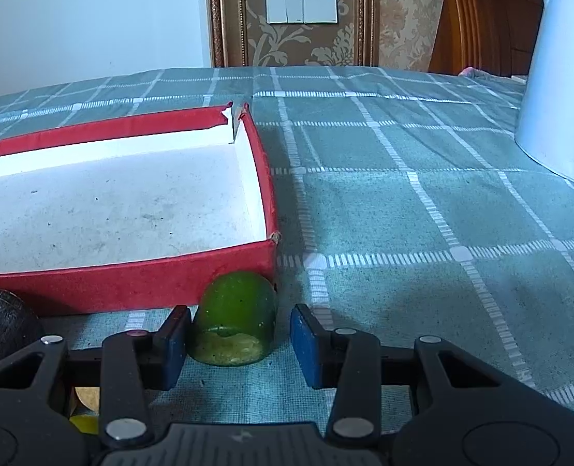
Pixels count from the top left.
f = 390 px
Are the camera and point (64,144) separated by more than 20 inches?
No.
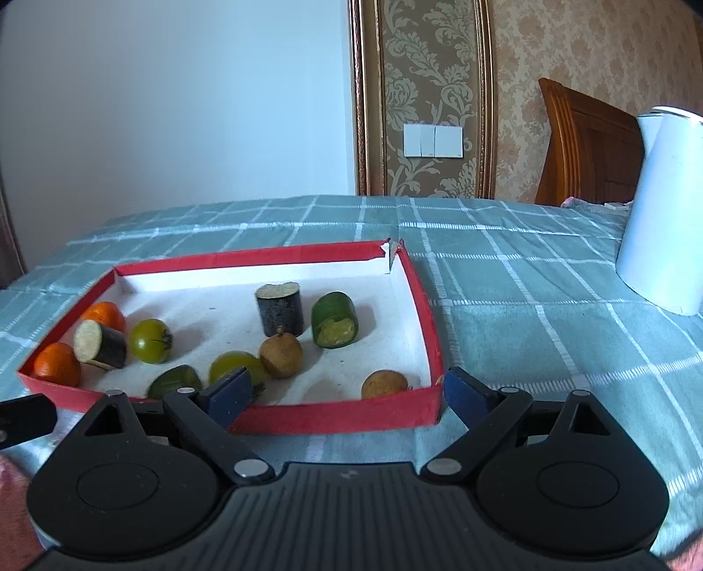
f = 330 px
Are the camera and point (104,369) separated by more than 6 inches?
Yes.
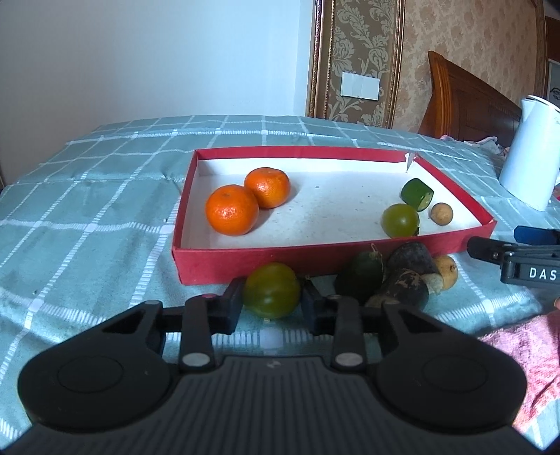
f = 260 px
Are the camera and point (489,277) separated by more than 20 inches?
No.
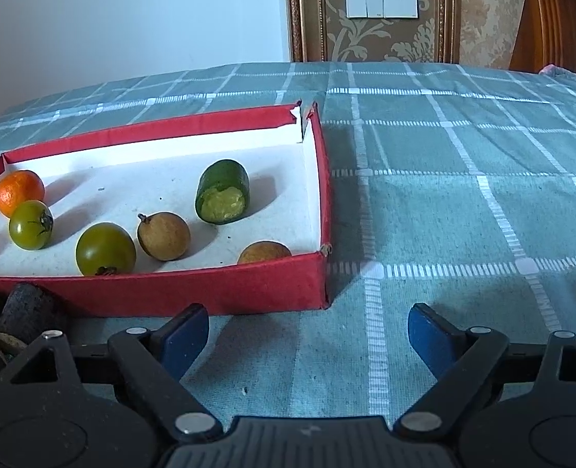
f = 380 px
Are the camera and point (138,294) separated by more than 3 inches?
Yes.
